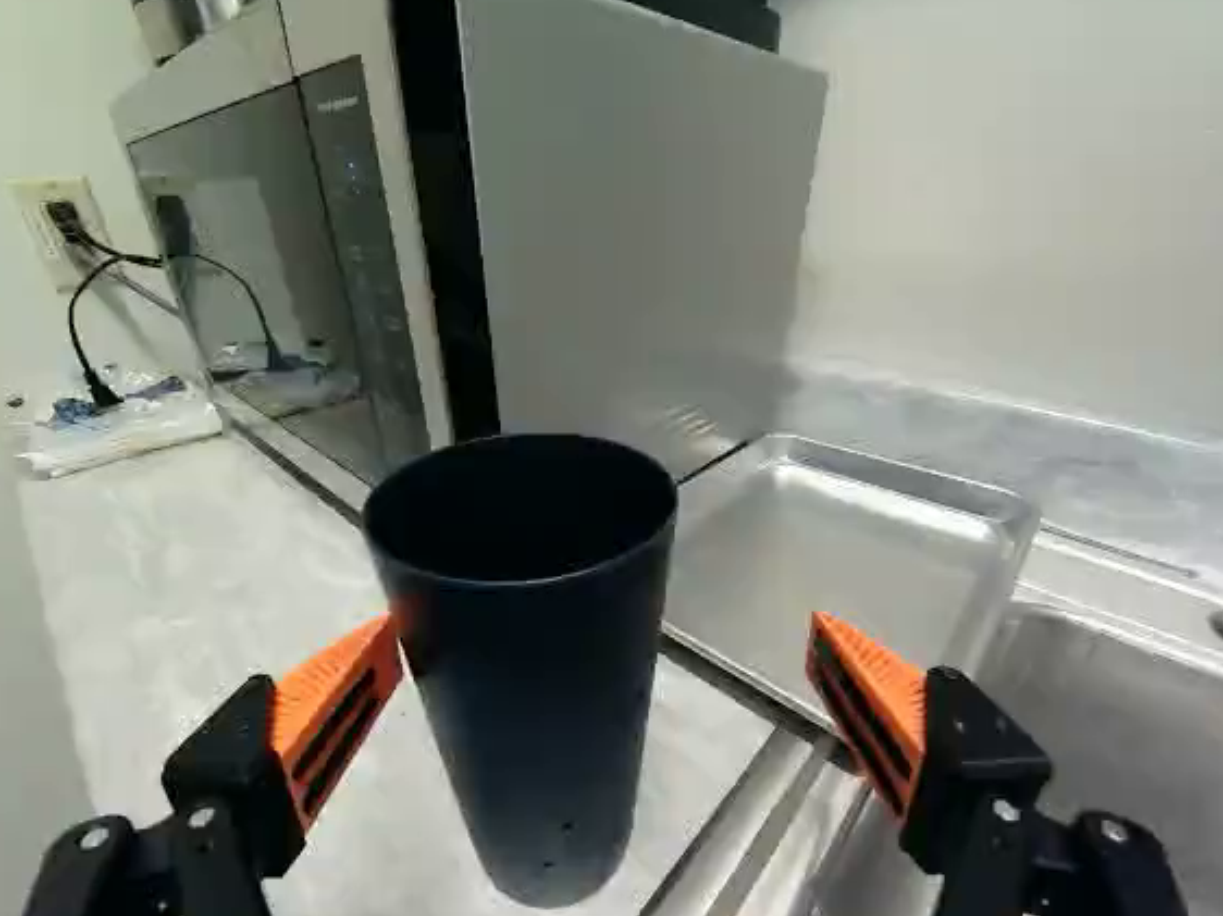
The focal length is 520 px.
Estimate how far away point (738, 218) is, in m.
0.37
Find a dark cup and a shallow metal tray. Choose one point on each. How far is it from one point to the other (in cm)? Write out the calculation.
Dark cup: pixel (519, 545), depth ≈ 20.7 cm
Shallow metal tray: pixel (793, 527), depth ≈ 45.4 cm
Gap across the image ≈ 20.0 cm
Depth gap = 45.4 − 20.7 = 24.7 cm
Total distance = √(gap across the image² + depth gap²) = √(20.0² + 24.7²) = 31.8 cm
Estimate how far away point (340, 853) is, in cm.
22.6
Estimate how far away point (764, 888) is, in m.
0.21
